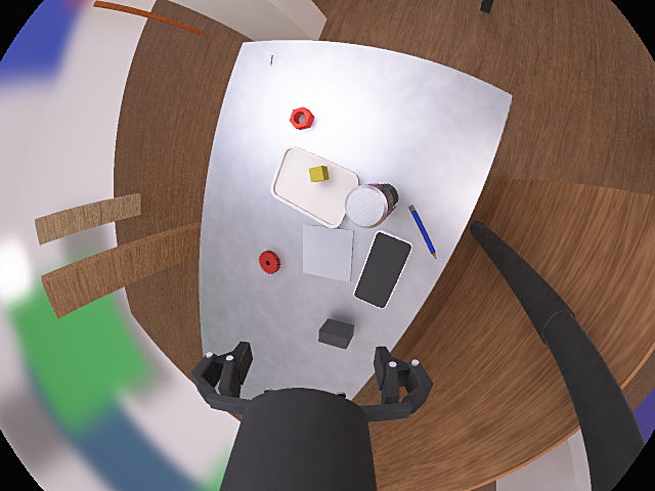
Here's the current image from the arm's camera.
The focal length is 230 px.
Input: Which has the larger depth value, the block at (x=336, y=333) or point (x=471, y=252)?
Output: Comparing point (x=471, y=252) and the block at (x=336, y=333), the more distant object is point (x=471, y=252).
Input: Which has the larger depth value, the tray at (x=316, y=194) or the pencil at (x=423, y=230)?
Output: Comparing the pencil at (x=423, y=230) and the tray at (x=316, y=194), the more distant object is the tray.
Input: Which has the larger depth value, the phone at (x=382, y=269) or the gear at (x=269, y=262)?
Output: Comparing the gear at (x=269, y=262) and the phone at (x=382, y=269), the more distant object is the gear.
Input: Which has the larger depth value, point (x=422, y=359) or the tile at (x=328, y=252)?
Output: Comparing the tile at (x=328, y=252) and point (x=422, y=359), the more distant object is point (x=422, y=359).
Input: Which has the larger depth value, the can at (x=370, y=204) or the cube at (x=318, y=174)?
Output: Comparing the cube at (x=318, y=174) and the can at (x=370, y=204), the more distant object is the cube.
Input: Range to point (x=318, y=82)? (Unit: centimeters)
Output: Looking through the camera, point (x=318, y=82) is about 36.4 centimeters away.
